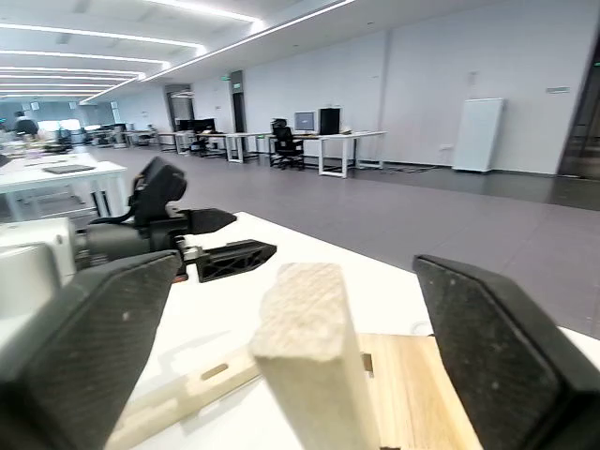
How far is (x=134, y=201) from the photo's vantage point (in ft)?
0.790

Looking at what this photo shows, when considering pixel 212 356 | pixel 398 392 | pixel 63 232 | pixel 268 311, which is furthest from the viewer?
pixel 212 356

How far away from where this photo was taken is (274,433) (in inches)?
10.05

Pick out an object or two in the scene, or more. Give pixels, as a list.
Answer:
- short leg (315, 347)

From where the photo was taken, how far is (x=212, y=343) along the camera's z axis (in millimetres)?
367

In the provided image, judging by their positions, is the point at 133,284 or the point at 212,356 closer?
the point at 133,284

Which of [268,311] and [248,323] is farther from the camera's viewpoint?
[248,323]

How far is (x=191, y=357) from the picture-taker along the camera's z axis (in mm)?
344

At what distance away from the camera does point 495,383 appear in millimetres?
62

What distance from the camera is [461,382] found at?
0.073 metres

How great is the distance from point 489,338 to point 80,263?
0.256 meters

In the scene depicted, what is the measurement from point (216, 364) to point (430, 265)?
29.8 centimetres

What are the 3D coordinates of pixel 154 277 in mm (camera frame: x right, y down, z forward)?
(-42, 11, 82)

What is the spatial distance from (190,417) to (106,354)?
264mm

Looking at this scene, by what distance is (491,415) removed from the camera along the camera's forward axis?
62 mm

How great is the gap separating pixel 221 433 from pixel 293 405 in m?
0.245

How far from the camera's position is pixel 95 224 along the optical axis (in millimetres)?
236

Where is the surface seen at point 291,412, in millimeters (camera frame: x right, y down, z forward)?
(-2, 41, 68)
